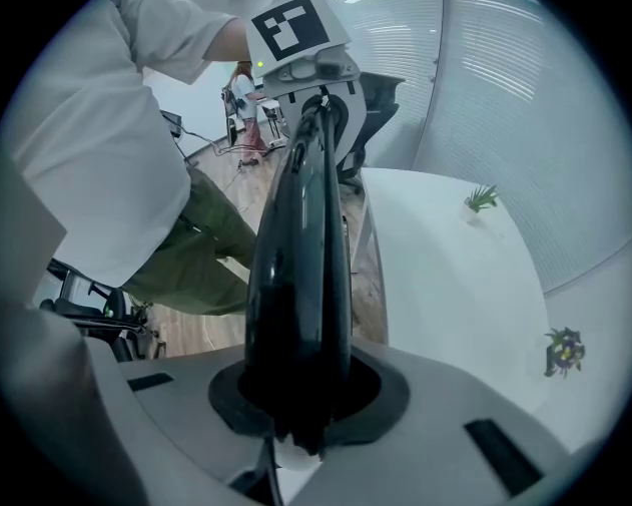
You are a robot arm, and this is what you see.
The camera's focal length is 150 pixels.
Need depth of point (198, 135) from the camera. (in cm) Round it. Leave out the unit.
222
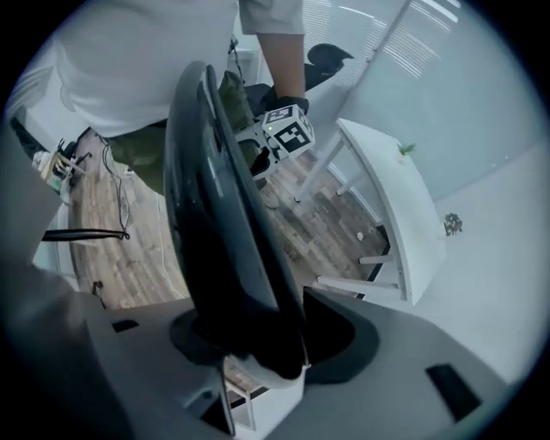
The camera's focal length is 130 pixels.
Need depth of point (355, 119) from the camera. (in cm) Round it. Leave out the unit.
82
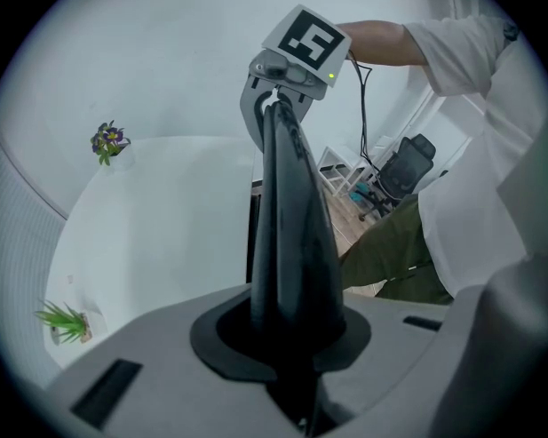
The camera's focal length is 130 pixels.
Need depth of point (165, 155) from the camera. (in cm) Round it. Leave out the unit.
32
